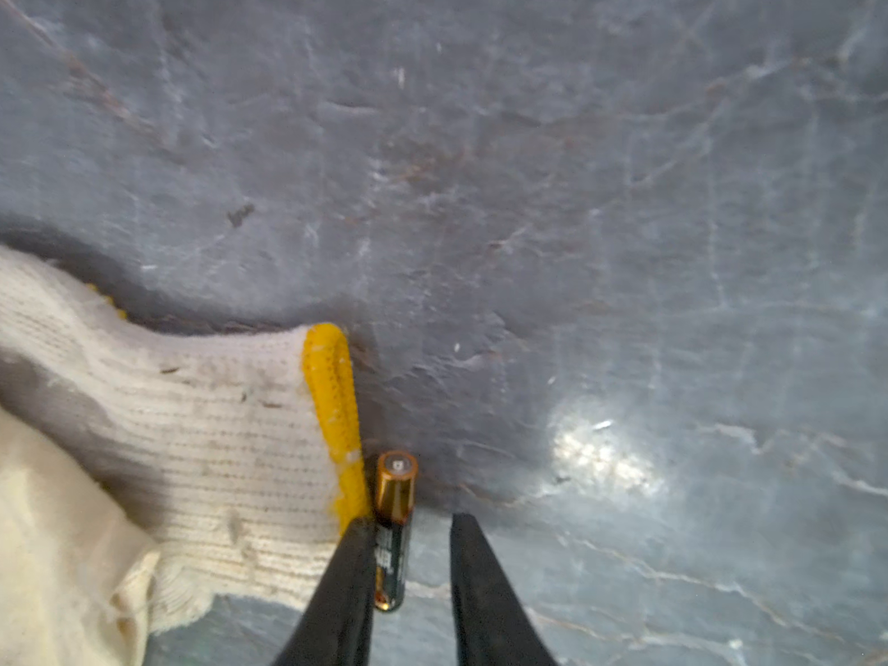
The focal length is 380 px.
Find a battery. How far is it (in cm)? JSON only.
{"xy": [396, 465], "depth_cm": 9.4}
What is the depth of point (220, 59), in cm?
7.7
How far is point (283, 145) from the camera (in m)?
0.081
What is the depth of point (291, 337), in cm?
8.2
